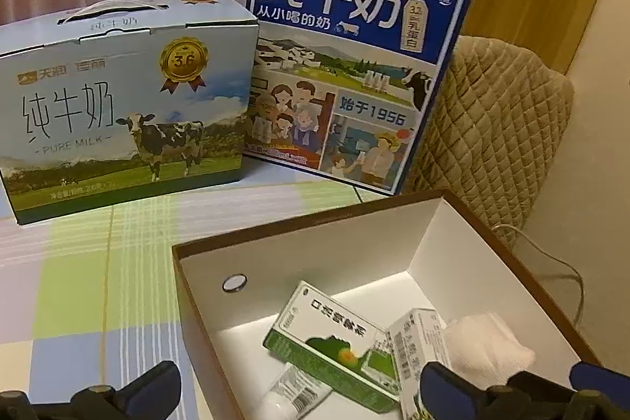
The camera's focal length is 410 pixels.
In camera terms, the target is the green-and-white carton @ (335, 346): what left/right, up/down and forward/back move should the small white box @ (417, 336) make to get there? Left by 2.4 inches / down by 0.4 inches / forward by 0.6 inches.
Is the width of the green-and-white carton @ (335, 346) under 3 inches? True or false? True.
